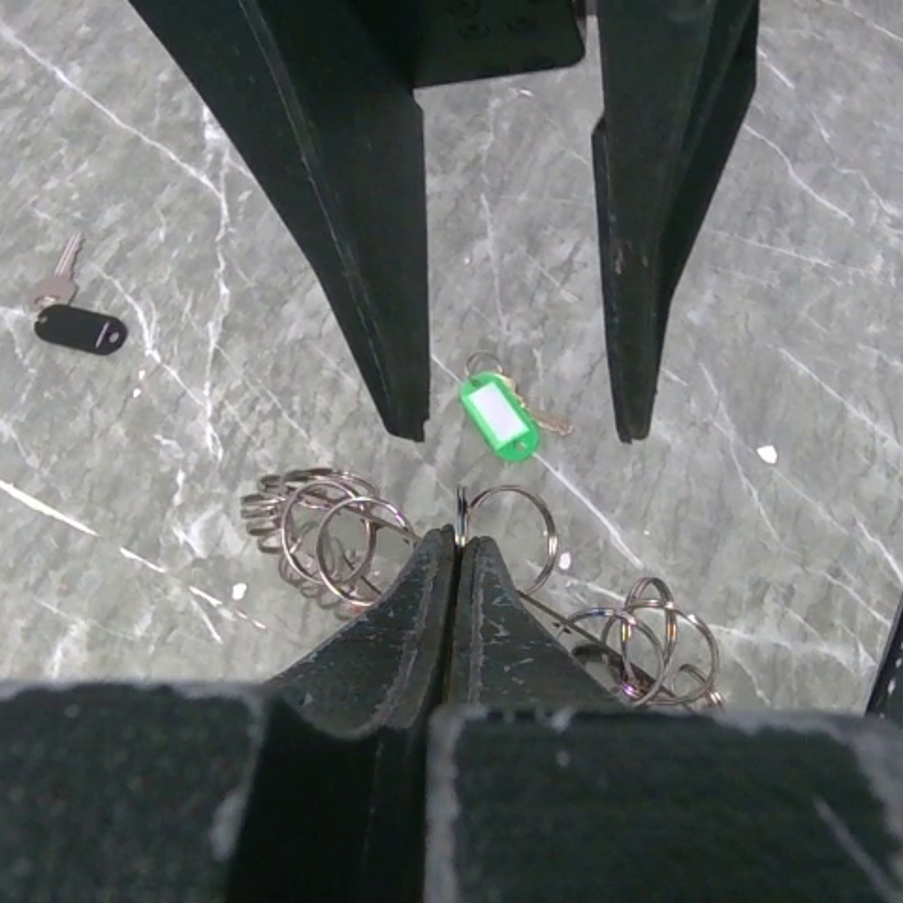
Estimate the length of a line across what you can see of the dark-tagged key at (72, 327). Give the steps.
Actual size ≈ 4.8 cm
Edges: (36, 318), (122, 340)
Apparent size = √((122 - 36)² + (340 - 318)²) = 89 px
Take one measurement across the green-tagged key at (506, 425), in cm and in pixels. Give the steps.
Actual size ≈ 5.0 cm
Edges: (473, 374), (527, 458)
Apparent size = √((527 - 473)² + (458 - 374)²) = 100 px
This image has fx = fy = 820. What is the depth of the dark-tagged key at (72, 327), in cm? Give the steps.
Depth = focal length × actual size / apparent size = 820 × 4.8 / 89 = 44.2 cm
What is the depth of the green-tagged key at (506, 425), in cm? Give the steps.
Depth = focal length × actual size / apparent size = 820 × 5.0 / 100 = 41.0 cm
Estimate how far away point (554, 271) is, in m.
0.422
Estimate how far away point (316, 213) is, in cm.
13.7
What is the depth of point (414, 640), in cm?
9.4
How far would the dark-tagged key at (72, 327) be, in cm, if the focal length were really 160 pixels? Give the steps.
Depth = focal length × actual size / apparent size = 160 × 4.8 / 89 = 8.6 cm
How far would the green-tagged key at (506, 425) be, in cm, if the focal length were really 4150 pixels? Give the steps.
Depth = focal length × actual size / apparent size = 4150 × 5.0 / 100 = 207.5 cm
